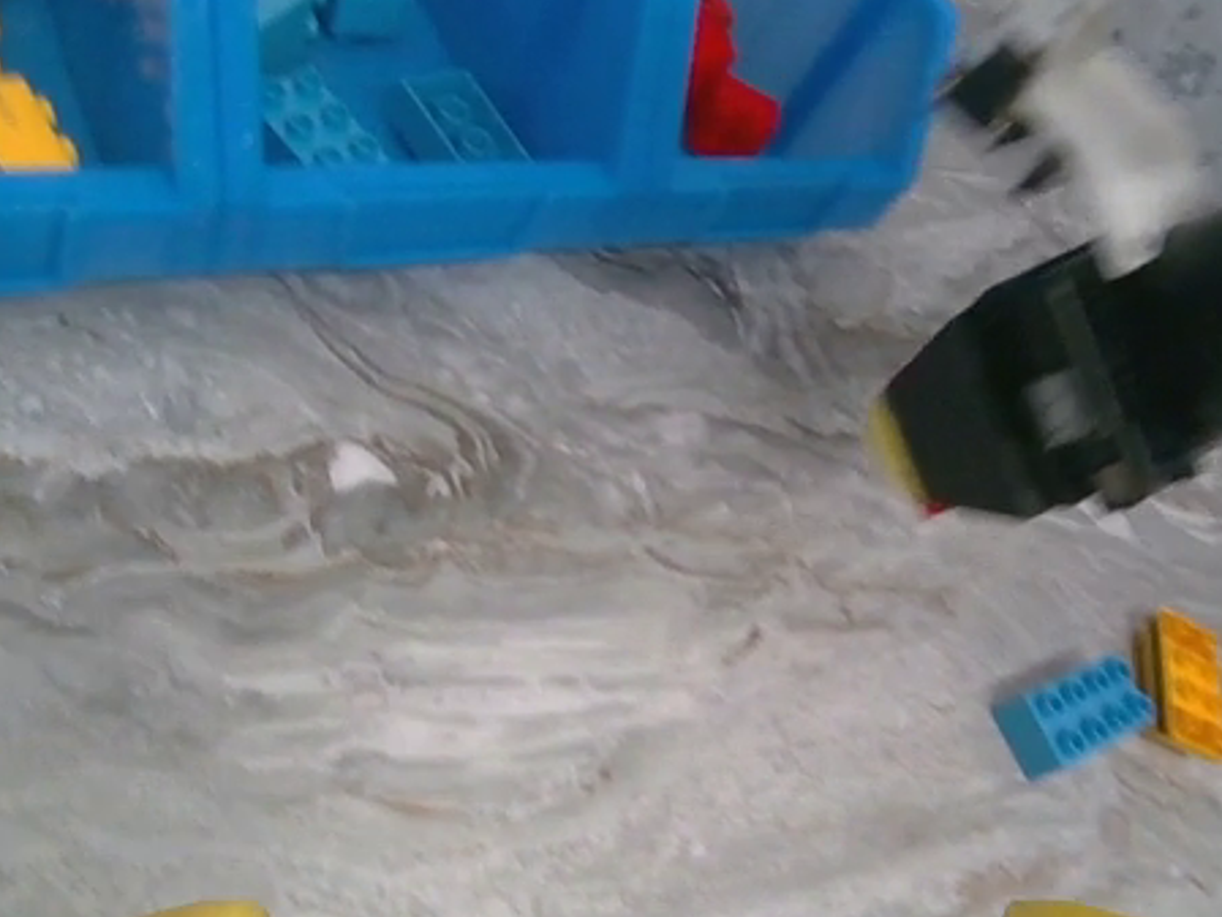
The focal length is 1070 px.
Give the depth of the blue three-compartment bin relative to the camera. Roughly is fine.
~38 cm
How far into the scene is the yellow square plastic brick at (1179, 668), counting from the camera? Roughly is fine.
~46 cm
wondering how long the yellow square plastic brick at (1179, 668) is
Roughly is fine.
~7 cm
